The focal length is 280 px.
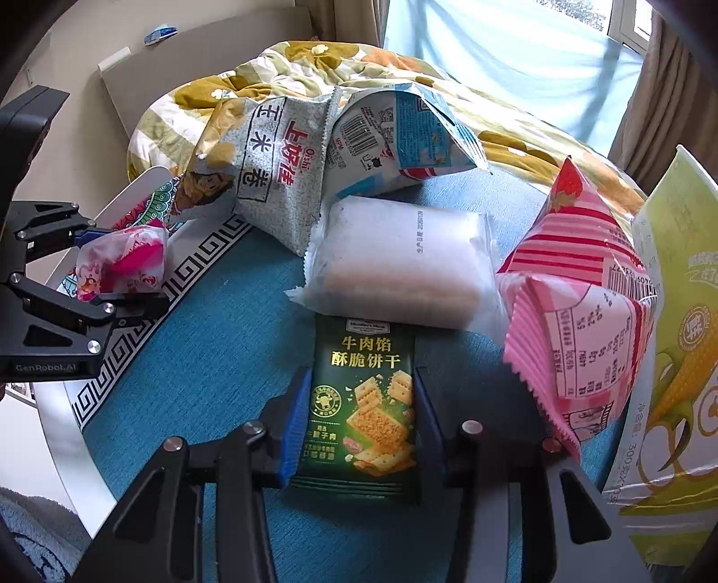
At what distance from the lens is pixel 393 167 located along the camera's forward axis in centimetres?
14.6

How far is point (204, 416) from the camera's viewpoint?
0.107m

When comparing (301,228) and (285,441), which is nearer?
(285,441)

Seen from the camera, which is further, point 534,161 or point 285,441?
point 534,161

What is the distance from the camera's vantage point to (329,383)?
104 mm

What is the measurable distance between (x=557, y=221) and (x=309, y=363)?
4.52 inches

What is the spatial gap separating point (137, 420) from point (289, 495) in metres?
0.093

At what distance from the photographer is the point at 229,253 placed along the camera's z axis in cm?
15.4

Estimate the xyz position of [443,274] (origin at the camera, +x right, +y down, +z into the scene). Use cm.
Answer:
(3.3, -1.2, 10.4)

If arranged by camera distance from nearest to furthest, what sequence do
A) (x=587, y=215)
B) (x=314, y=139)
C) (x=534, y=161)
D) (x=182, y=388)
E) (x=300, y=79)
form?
(x=587, y=215) < (x=182, y=388) < (x=314, y=139) < (x=534, y=161) < (x=300, y=79)

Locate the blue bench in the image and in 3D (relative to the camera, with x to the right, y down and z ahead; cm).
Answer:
(216, 350), at (-7.2, 2.3, 12.3)

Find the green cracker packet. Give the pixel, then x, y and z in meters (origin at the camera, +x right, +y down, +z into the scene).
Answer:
(366, 404), at (0.002, 0.037, 0.098)

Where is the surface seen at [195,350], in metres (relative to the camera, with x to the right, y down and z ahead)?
(-0.085, 0.024, 0.123)

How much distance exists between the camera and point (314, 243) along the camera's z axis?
127 mm

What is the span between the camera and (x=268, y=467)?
0.061 m

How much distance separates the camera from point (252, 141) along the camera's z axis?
11.9cm

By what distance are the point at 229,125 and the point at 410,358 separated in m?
0.151

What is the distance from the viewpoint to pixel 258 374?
118mm

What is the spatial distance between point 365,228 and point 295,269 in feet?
0.166
